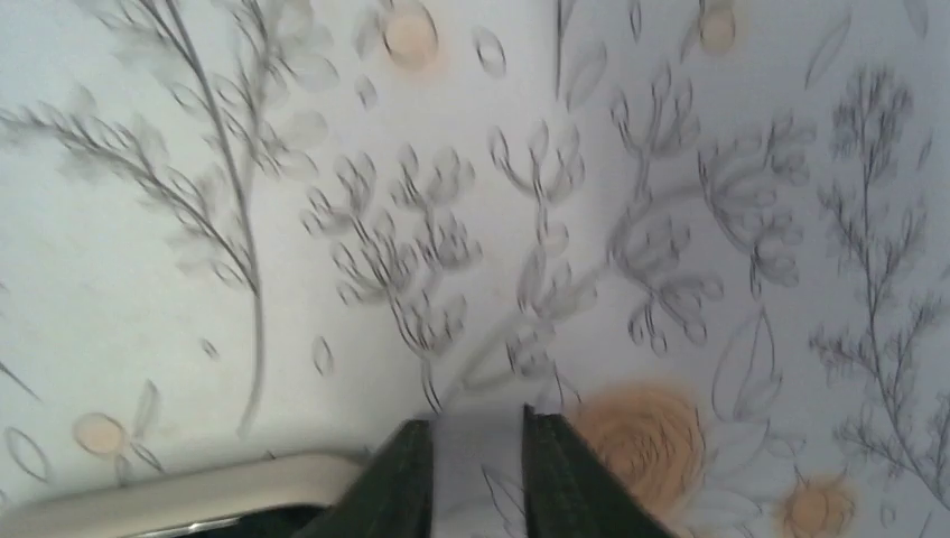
1. Please state the horizontal and vertical adjustment that aligns the gripper's axis with the beige phone case at (196, 501). Give it in inches. Reply in plain English.
Move the gripper 2.1 inches to the left and 0.1 inches down.
